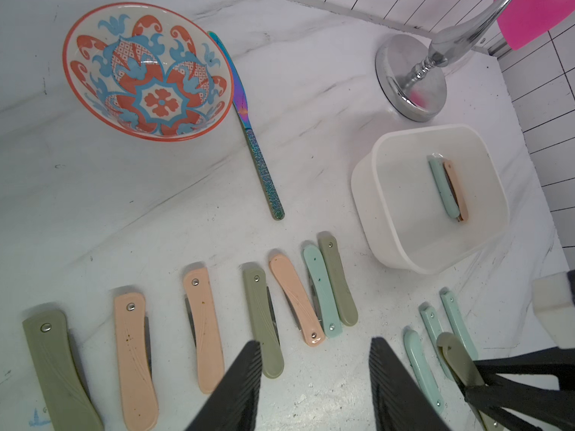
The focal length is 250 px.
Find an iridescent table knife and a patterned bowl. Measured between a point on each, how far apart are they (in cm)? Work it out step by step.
Iridescent table knife: at (244, 116), depth ≈ 29.6 cm
Patterned bowl: at (146, 67), depth ≈ 25.0 cm
Gap across the image ≈ 9.1 cm
Depth gap = 29.6 − 25.0 = 4.6 cm
Straight-line distance = √(gap across the image² + depth gap²) = √(9.1² + 4.6²) = 10.2 cm
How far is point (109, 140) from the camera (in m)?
0.234
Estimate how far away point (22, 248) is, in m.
0.193
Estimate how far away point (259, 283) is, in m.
0.256
